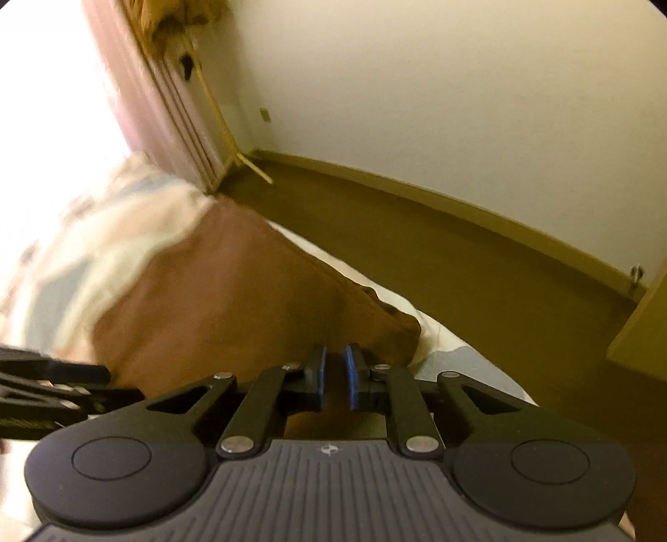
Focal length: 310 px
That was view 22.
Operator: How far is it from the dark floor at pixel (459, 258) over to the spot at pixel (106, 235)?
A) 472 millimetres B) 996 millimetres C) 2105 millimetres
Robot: B) 996 millimetres
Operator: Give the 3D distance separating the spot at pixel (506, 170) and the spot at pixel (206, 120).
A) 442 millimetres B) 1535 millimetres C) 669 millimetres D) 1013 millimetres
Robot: B) 1535 millimetres
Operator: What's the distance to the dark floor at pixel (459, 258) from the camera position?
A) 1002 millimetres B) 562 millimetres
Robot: A) 1002 millimetres
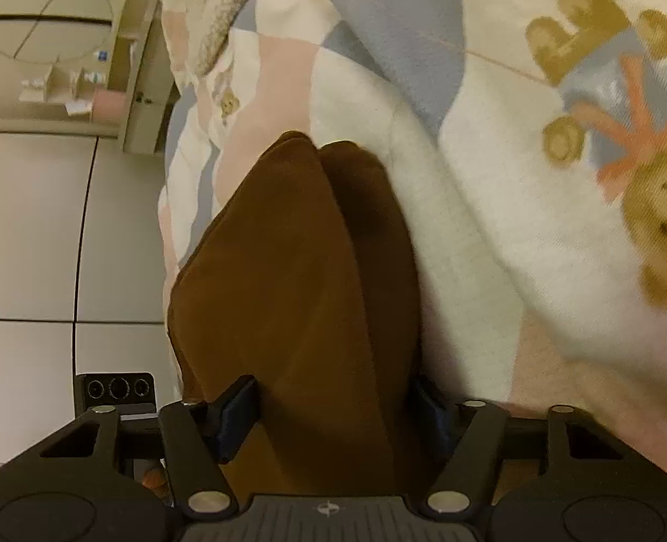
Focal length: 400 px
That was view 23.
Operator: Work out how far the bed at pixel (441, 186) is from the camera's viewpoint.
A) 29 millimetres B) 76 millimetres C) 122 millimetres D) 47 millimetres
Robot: C) 122 millimetres
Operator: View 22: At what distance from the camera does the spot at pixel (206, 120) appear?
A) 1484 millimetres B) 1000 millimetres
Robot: A) 1484 millimetres
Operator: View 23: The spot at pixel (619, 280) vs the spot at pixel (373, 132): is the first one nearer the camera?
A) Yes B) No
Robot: A) Yes
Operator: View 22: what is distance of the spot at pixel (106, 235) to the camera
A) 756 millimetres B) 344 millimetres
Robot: B) 344 millimetres
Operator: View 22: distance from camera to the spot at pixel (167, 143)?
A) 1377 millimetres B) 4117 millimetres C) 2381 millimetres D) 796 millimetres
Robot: A) 1377 millimetres
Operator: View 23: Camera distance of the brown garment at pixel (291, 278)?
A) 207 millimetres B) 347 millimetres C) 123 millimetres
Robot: C) 123 millimetres
